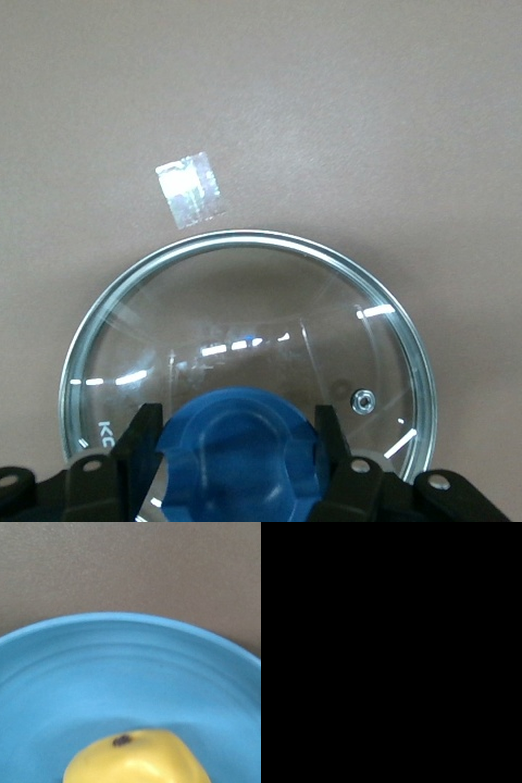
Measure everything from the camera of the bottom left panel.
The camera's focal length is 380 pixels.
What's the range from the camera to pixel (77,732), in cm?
About 17 cm.

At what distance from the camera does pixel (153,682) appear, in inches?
Approximately 6 in.

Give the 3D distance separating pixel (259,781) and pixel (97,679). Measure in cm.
About 8 cm apart.

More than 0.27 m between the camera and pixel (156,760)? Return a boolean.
false

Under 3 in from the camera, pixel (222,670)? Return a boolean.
false

